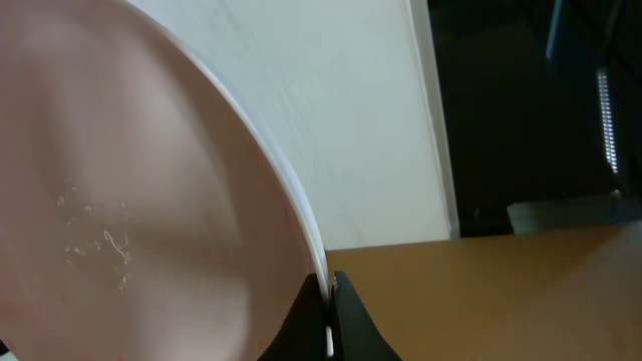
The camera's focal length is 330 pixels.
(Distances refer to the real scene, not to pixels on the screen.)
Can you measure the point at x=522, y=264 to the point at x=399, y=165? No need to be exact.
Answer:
26 cm
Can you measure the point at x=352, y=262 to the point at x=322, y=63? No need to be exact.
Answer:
37 cm
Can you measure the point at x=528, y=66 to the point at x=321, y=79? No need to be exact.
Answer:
30 cm
